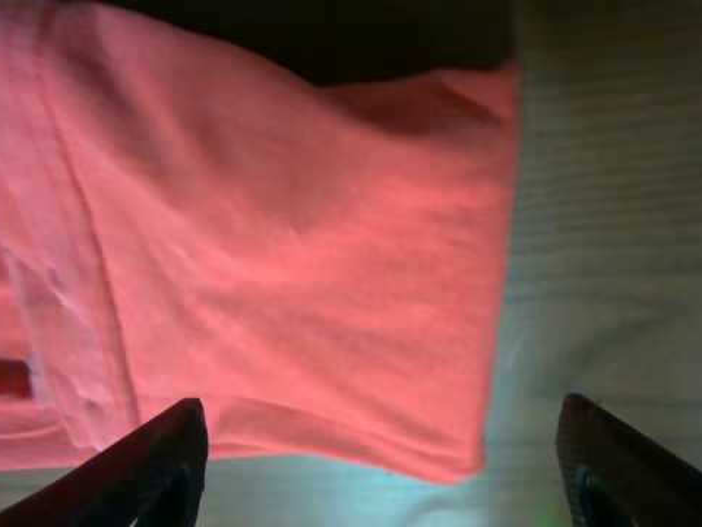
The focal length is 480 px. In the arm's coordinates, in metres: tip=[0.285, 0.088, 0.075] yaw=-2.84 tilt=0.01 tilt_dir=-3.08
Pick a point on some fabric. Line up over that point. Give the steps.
Fabric: at (92, 256)
Where the gripper would land: (377, 256)
Offset right in the picture ~ -0.102 m
Offset up in the picture ~ 0.000 m
Picture right, in the arm's axes = (cos(yaw), sin(yaw)) = (cos(-2.84), sin(-2.84)) = (-0.955, -0.297)
Picture up, in the arm's axes = (-sin(yaw), cos(yaw)) = (0.297, -0.955)
Move = offset right * picture right + offset up * picture up = -0.102 * (-0.955, -0.297) + 0.000 * (0.297, -0.955) = (0.097, 0.030) m
Target = tip + move = (0.285, 0.088) + (0.097, 0.030) = (0.382, 0.118) m
Length of the move = sqrt(0.097**2 + 0.030**2) = 0.102 m
Lined up already (within 0.02 m)? 0.102 >= 0.02, so no
